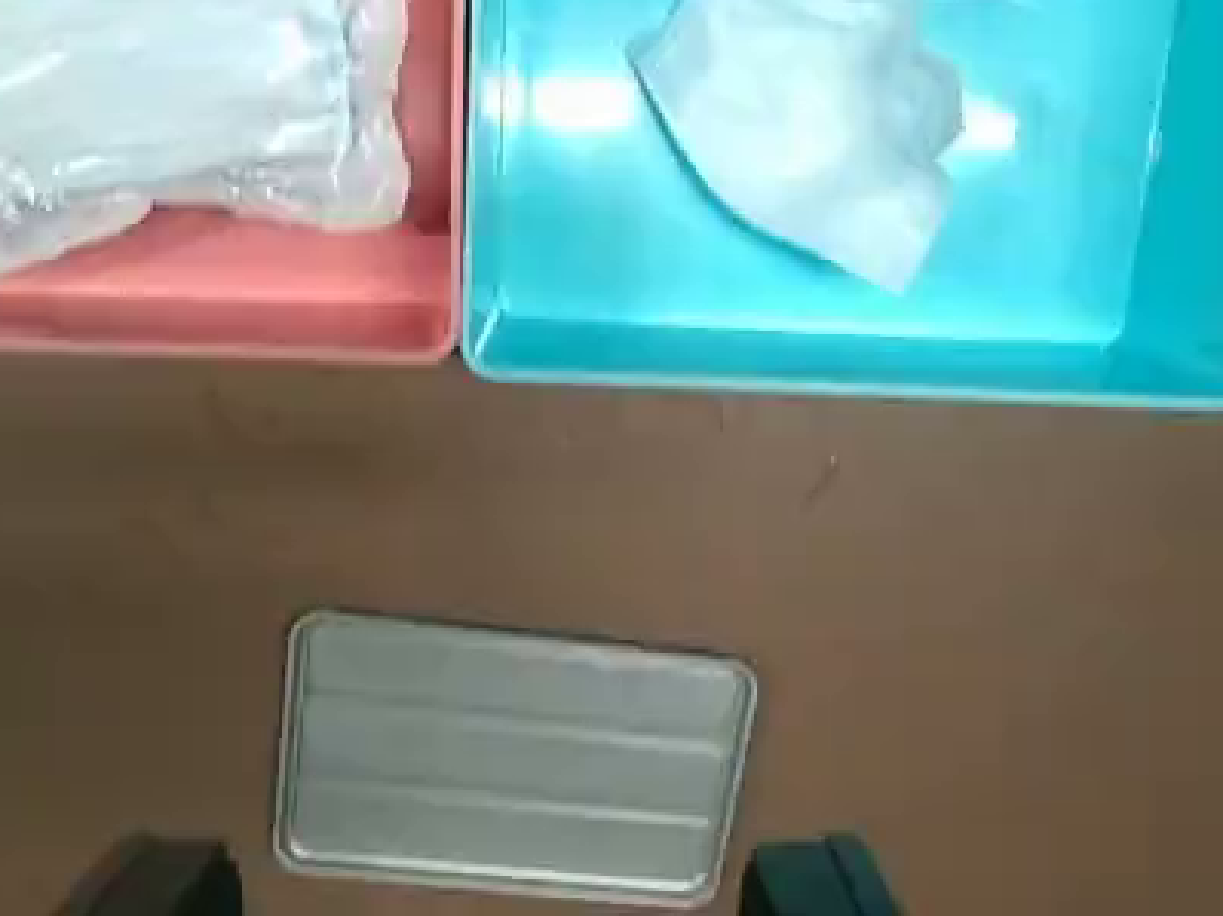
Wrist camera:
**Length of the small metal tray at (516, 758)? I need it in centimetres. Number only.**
24.1

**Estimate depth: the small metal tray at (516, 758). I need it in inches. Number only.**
24.2

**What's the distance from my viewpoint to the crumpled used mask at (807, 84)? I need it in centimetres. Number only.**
50.7

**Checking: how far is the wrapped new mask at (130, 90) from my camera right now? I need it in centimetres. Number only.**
48.6

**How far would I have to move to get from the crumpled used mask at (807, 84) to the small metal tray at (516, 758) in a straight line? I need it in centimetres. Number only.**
35.5

